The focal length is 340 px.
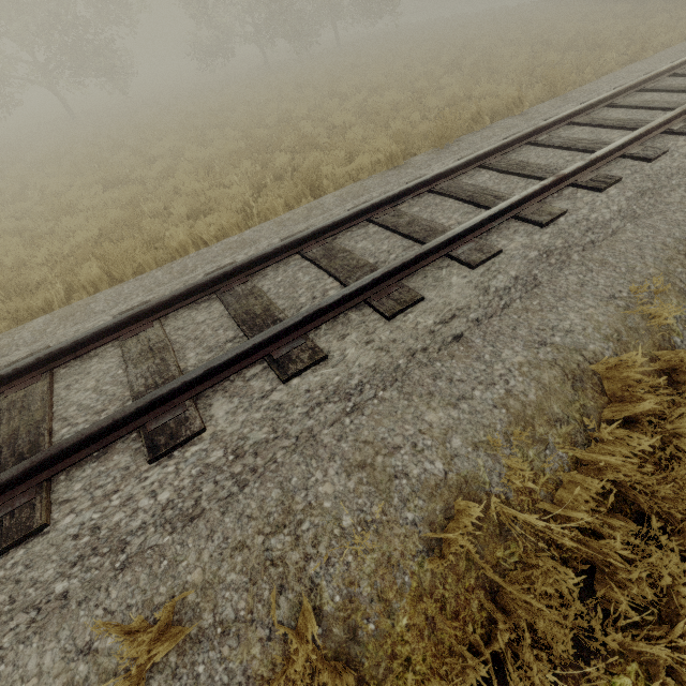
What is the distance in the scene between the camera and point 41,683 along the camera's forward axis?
1.99 meters

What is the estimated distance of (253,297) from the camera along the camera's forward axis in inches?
162

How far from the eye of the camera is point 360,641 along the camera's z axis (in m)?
2.05

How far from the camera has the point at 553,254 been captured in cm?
393

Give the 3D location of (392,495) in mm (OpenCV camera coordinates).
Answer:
(353, 1082, 2430)

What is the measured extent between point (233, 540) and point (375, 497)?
103 centimetres

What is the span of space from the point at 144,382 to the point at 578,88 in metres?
12.1

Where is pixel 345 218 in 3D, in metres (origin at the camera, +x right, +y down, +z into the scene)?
(0.04, -1.79, 4.91)

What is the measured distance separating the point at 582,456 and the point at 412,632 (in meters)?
1.73

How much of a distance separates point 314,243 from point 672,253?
4.16 metres

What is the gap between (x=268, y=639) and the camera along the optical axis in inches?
79.0

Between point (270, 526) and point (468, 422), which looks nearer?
point (270, 526)

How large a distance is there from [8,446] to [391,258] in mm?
4302

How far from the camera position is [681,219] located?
13.6ft

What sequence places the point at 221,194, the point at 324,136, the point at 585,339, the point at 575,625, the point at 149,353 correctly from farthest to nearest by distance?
the point at 324,136, the point at 221,194, the point at 149,353, the point at 585,339, the point at 575,625

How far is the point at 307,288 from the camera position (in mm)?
4141

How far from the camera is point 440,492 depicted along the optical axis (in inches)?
95.9

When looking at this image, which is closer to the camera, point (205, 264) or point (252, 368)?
point (252, 368)

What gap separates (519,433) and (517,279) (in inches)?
72.2

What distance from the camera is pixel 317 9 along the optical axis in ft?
86.1

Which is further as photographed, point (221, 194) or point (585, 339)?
point (221, 194)

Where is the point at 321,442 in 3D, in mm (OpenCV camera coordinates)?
(-180, 811, 2807)

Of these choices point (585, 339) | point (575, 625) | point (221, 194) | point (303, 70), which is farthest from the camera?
point (303, 70)
